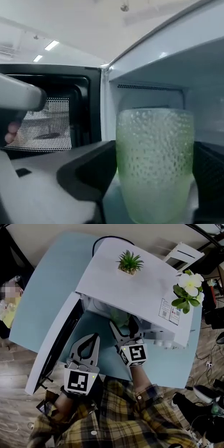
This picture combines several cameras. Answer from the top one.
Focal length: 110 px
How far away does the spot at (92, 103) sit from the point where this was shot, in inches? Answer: Approximately 8.8 inches.
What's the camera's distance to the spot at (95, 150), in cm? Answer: Approximately 7.9 centimeters.
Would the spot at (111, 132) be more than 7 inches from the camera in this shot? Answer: Yes.
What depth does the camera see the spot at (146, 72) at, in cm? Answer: Approximately 13.0 centimeters.
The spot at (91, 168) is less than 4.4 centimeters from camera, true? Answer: No.
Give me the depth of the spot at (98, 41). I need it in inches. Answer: I'd estimate 115.9 inches.
